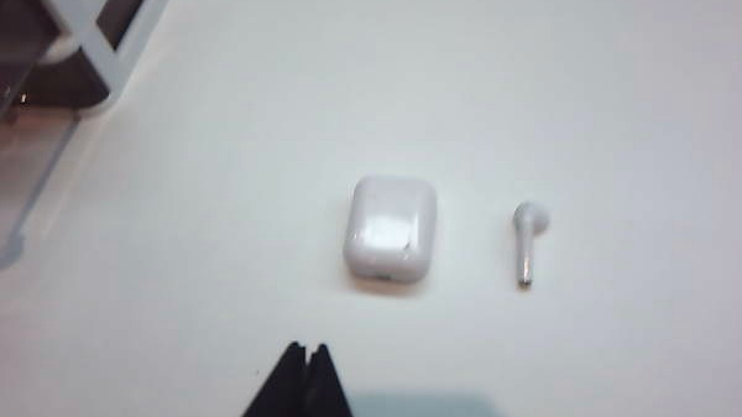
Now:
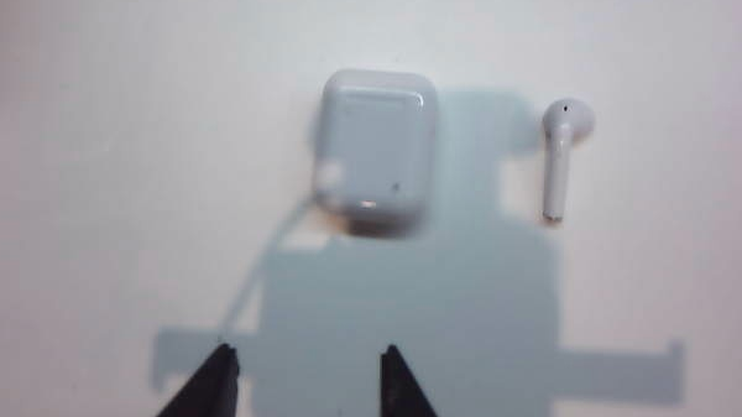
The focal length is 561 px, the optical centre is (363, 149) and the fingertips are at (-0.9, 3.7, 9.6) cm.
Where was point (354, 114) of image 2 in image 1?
[376, 197]
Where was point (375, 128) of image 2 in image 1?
[392, 207]
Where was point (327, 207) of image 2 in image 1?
[354, 265]
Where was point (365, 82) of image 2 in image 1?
[385, 177]
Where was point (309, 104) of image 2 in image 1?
[342, 204]
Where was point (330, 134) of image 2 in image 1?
[358, 212]
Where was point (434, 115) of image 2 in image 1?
[435, 207]
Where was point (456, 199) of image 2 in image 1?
[451, 272]
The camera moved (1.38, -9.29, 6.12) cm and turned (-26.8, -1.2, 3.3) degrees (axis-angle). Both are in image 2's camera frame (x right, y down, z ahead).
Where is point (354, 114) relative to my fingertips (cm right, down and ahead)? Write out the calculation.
Match in image 1: (376, 197)
Lens distortion: small
Corrected for the turn = (376, 197) rotated by (26.8, 1.2, -3.3) degrees = (384, -78)
Shift in y = -78 - 114 = -192 px
Pixels from centre = -78 - 149 = -227 px
Depth = (focal length * move down - pixels from centre * move ahead) / shift = (561 * (-9.29) - (-227) * 6.12) / (-192) = (-5211.69 - (-1389.24)) / (-192) = -3822.45 / (-192) = 19.9 cm
Right of the camera = (x - centre x) * depth / focal length = (354 - 363) * 19.9 / 561 = -0.3 cm
Down from the camera = (y - centre y) * depth / focal length = (114 - 149) * 19.9 / 561 = -1.2 cm
Offset = (right, down, depth) - fingertips = (-0.3, -1.2, 19.9) - (-0.9, 3.7, 9.6) = (0.6, -4.9, 10.3) cm
Between the fingers? no
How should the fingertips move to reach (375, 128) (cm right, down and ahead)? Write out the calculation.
Match in image 1: (392, 207)
Lens distortion: small
Corrected for the turn = (392, 207) rotated by (26.8, 1.2, -3.3) degrees = (402, -68)
Shift in y = -68 - 128 = -196 px
Pixels from centre = -68 - 149 = -217 px
Depth = (focal length * move down - pixels from centre * move ahead) / shift = (561 * (-9.29) - (-217) * 6.12) / (-196) = (-5211.69 - (-1328.04)) / (-196) = -3883.65 / (-196) = 19.8 cm
Right of the camera = (x - centre x) * depth / focal length = (375 - 363) * 19.8 / 561 = 0.4 cm
Down from the camera = (y - centre y) * depth / focal length = (128 - 149) * 19.8 / 561 = -0.7 cm
Offset = (right, down, depth) - fingertips = (0.4, -0.7, 19.8) - (-0.9, 3.7, 9.6) = (1.3, -4.4, 10.2) cm
Between the fingers? no
